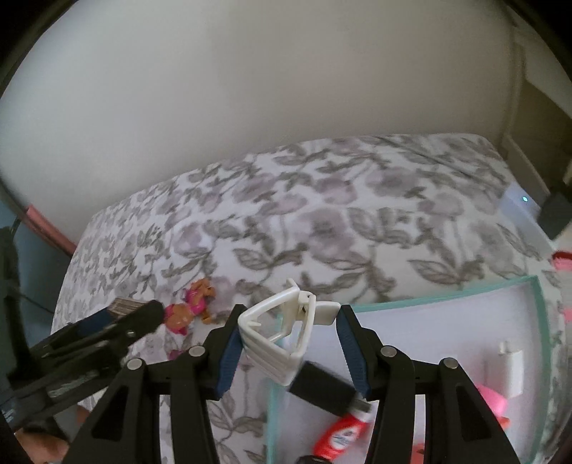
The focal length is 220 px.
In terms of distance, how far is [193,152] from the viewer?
438 millimetres

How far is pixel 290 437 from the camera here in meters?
0.156

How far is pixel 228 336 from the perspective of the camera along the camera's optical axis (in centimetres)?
8.6

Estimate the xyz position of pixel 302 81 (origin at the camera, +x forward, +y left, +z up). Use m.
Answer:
(0.301, -0.023, 0.299)

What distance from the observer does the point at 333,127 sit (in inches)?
14.53

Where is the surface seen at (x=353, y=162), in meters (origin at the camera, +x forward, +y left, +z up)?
(0.305, -0.096, 0.136)

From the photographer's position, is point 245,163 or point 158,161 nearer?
point 245,163

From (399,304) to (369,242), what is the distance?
8.5 centimetres

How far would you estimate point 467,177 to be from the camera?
0.770 ft

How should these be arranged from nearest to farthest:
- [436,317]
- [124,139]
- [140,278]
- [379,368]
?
[379,368] → [436,317] → [140,278] → [124,139]

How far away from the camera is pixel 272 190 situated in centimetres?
32.5

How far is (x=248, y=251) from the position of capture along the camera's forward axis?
281mm

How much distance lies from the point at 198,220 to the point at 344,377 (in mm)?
314

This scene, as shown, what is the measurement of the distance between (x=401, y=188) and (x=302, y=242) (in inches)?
6.04

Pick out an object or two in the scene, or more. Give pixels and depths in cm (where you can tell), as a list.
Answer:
- black block (324, 387): 14.1 cm
- red tube (340, 434): 13.2 cm
- black box (556, 214)
- white plastic clip (282, 332)
- white plug (511, 368)
- toy dog (188, 311): 23.6 cm

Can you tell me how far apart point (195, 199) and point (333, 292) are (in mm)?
311

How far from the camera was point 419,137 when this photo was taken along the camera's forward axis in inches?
11.76

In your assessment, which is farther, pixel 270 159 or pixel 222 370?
pixel 270 159
